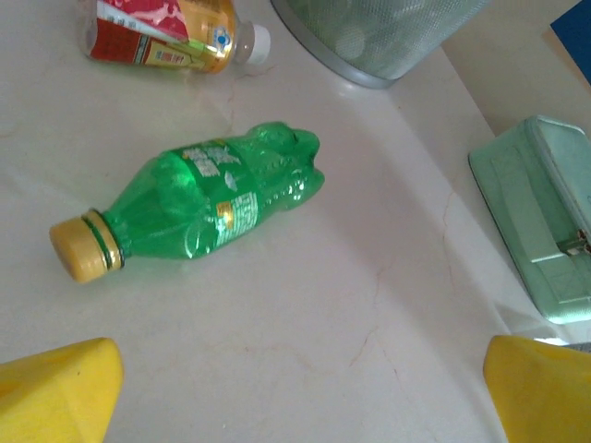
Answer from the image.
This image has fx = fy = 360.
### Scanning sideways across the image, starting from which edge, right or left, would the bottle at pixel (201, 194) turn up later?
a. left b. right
b

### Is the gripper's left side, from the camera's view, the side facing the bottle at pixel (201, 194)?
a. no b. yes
b

